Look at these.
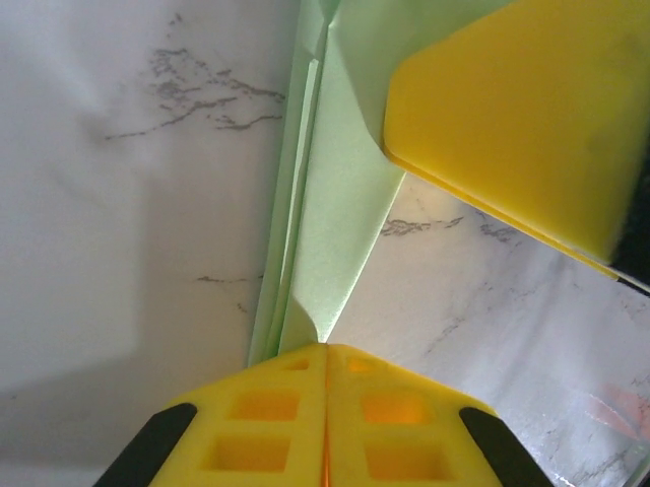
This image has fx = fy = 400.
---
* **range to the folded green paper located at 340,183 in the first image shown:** 8.5 cm
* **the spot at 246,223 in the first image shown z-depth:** 7.8 cm
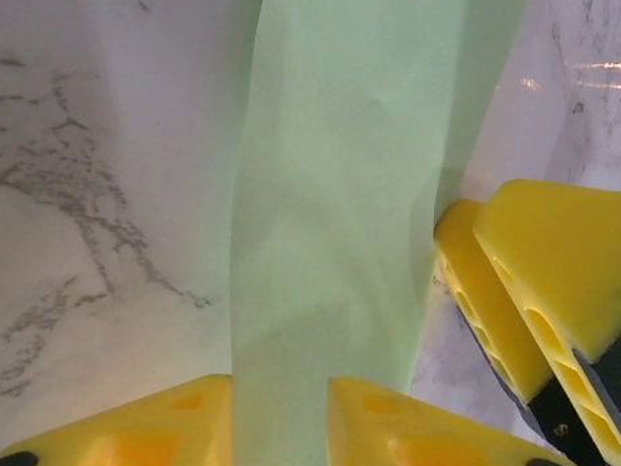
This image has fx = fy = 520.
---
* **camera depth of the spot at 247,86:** 8.8 cm
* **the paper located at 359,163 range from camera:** 11.9 cm
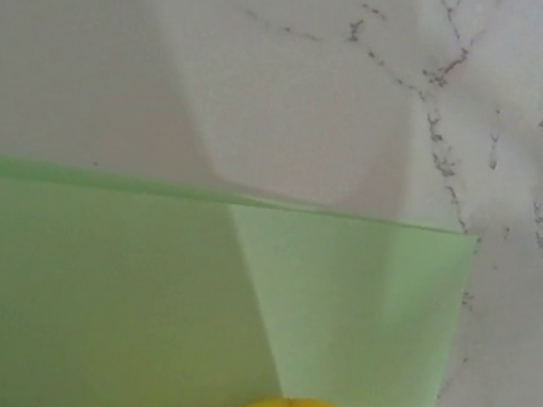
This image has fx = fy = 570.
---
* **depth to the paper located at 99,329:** 6.9 cm
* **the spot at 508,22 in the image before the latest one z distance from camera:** 15.7 cm
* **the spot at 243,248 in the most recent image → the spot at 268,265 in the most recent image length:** 0.5 cm
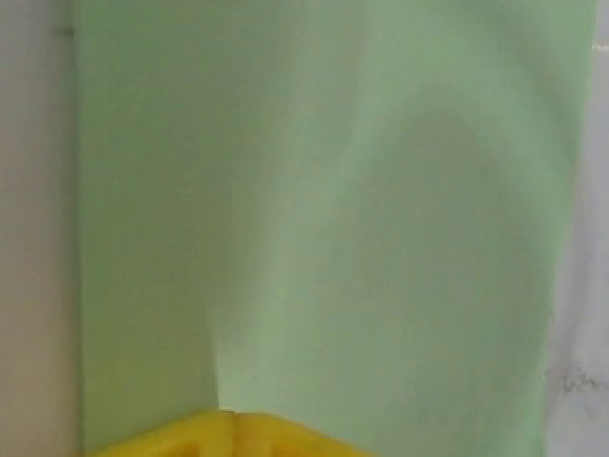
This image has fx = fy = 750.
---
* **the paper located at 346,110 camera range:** 9.5 cm
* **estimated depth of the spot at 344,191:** 9.8 cm
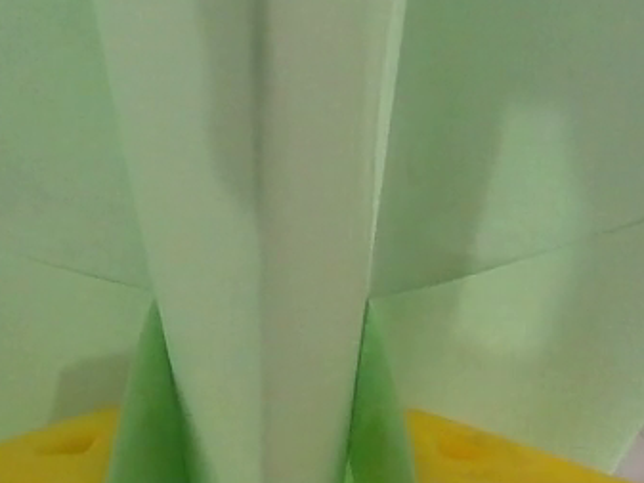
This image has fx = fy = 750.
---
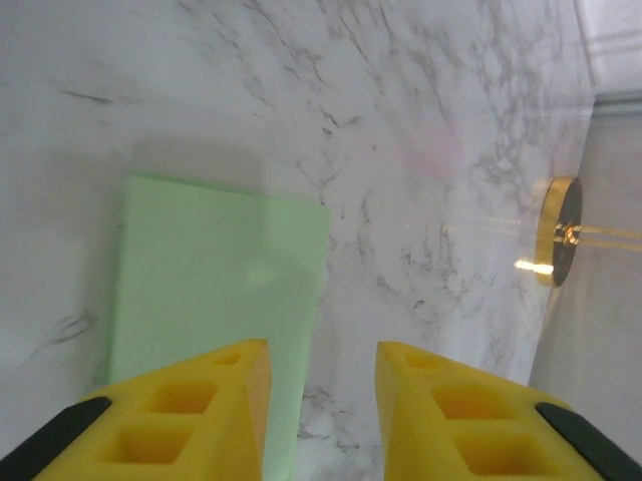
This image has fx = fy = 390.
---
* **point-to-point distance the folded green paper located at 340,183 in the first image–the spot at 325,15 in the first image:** 3.2 cm
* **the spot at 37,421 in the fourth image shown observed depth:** 7.4 cm
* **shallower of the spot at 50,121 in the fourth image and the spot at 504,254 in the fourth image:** The spot at 50,121 in the fourth image
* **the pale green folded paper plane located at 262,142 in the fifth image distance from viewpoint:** 7.7 cm
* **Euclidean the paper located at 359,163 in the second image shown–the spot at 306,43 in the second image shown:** 3.2 cm
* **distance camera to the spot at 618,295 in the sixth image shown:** 58.0 cm
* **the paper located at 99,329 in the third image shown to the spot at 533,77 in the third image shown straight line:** 9.4 cm
